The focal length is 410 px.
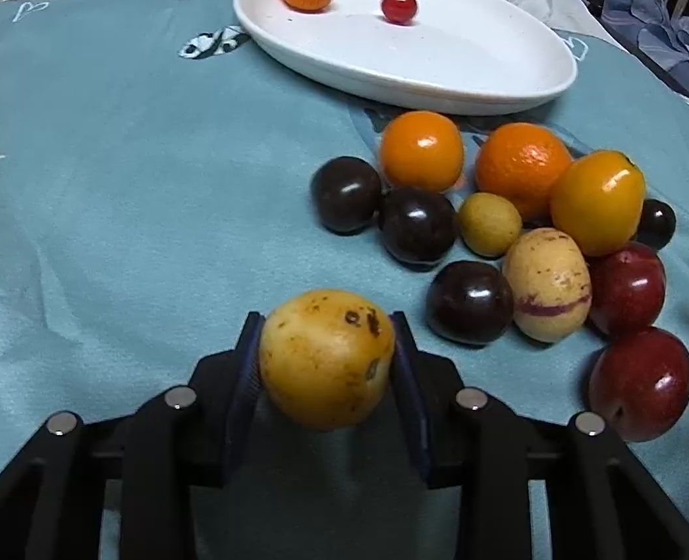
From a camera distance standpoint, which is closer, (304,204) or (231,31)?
(304,204)

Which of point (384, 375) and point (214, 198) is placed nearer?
point (384, 375)

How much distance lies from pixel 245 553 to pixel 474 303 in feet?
0.339

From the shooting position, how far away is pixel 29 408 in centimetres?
9.6

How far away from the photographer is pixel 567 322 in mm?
123

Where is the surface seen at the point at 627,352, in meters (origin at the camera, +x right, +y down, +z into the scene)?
(0.095, 0.028, 0.111)

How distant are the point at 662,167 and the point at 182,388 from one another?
11.94 inches

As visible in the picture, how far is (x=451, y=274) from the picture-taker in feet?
0.429

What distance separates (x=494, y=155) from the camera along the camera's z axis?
15.8cm

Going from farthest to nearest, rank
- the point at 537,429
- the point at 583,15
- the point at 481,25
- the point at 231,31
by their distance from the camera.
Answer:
the point at 583,15
the point at 481,25
the point at 231,31
the point at 537,429

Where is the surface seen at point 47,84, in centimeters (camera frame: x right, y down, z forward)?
(-20.2, -12.4, 19.5)

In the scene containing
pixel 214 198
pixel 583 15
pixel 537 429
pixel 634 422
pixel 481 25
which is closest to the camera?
pixel 537 429

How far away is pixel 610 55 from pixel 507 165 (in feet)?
0.929

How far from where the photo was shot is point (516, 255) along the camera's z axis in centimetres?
13.4

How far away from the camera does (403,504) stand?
10.8 cm

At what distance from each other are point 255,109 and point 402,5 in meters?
0.170

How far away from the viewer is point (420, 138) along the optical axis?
0.501ft

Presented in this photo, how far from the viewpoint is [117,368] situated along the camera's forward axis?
0.383 feet

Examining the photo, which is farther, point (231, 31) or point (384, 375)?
point (231, 31)

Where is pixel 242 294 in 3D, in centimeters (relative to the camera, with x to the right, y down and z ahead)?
(-3.6, 0.6, 14.0)

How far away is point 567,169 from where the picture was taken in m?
0.133

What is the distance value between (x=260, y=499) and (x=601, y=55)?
41.9 cm

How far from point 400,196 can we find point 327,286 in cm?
4.2
